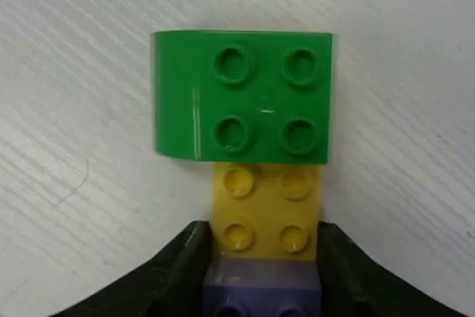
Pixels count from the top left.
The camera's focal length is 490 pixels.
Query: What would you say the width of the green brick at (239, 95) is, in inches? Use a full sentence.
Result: The width of the green brick at (239, 95) is 1.2 inches.
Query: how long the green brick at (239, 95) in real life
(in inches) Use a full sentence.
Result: The estimate for the length of the green brick at (239, 95) is 1.8 inches.
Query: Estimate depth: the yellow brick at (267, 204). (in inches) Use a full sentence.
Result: The yellow brick at (267, 204) lies at roughly 5.4 inches from the camera.
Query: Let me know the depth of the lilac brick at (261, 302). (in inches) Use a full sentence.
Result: Along the camera's viewing axis, the lilac brick at (261, 302) is 4.8 inches out.
